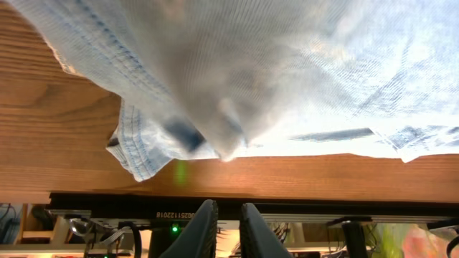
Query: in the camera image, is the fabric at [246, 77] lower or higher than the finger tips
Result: The fabric at [246, 77] is higher in the camera image.
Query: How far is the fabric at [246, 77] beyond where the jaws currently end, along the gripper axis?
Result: The fabric at [246, 77] is 2 cm ahead.
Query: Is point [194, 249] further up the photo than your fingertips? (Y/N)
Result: N.
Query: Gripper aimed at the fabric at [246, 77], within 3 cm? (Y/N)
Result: N
